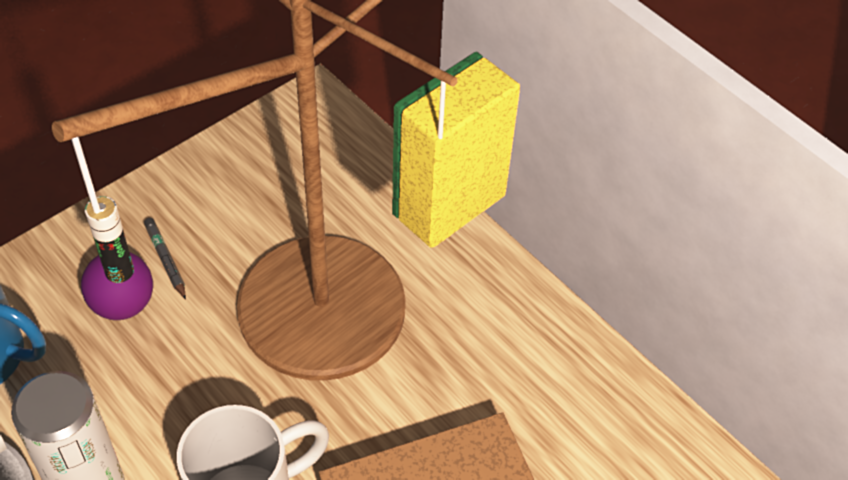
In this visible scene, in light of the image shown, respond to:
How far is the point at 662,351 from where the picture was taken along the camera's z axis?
1301mm

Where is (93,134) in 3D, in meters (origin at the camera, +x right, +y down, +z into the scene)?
(-0.576, -0.184, 2.134)

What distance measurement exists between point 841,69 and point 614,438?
154.9 centimetres

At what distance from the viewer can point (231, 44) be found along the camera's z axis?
227.4 centimetres

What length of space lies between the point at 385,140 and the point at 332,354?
0.24 m

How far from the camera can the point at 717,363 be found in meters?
1.23

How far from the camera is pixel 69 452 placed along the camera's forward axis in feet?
2.64

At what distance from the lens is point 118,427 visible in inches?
37.01

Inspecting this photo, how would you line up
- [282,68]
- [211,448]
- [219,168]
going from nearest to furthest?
[282,68] → [211,448] → [219,168]

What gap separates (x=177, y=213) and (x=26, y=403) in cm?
29.8

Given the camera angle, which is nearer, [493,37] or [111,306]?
[111,306]

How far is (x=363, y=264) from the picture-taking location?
40.19 inches

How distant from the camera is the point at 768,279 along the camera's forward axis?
43.08 inches

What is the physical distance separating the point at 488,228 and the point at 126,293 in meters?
0.31

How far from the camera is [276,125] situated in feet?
3.70

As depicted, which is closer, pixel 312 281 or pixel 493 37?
pixel 312 281

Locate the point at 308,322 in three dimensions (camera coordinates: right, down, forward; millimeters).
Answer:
(-93, 66, 985)
